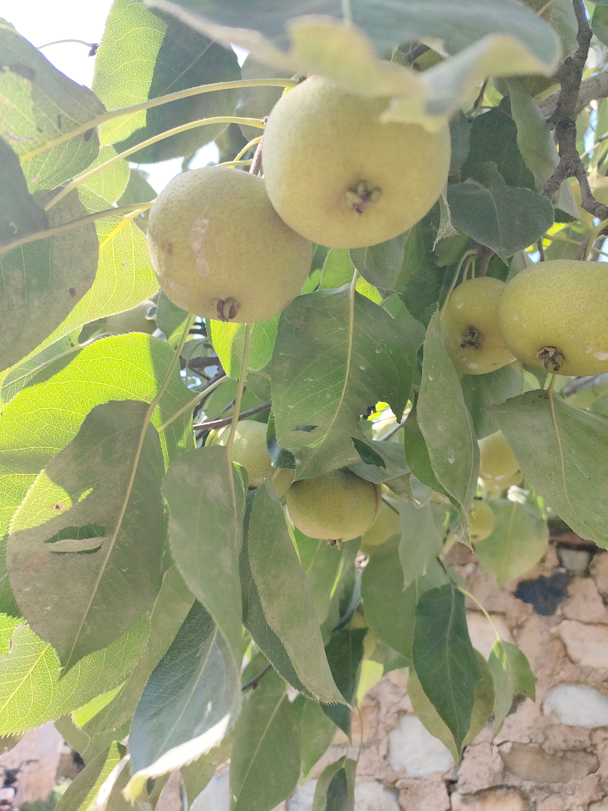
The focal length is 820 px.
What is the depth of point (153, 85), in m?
0.38
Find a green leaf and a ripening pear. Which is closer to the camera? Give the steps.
Green leaf: at (97, 517), depth ≈ 33.8 cm
Ripening pear: at (348, 167), depth ≈ 23.9 cm
Depths: 23.9 < 33.8
Answer: ripening pear
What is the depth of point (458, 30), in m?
0.23
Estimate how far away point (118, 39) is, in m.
0.37
